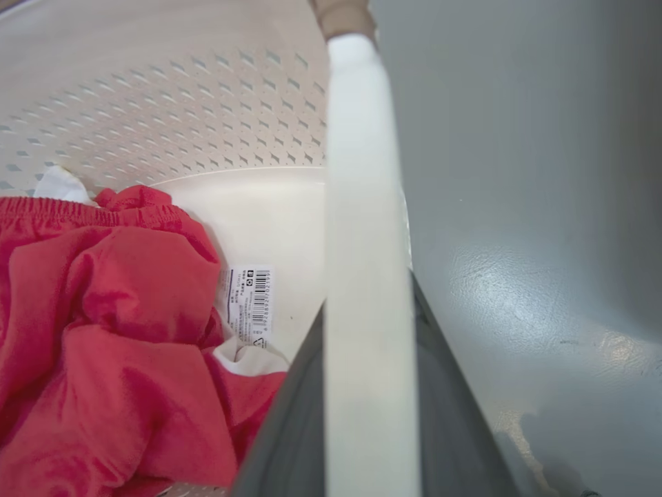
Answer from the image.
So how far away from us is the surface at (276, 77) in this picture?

About 16.9 cm

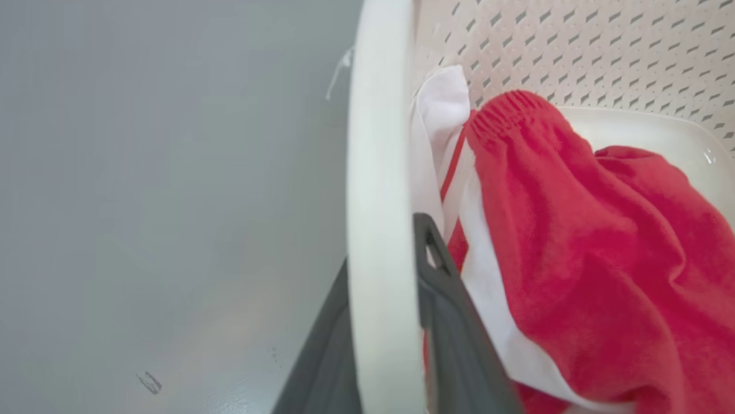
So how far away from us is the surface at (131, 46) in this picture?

About 31.5 cm

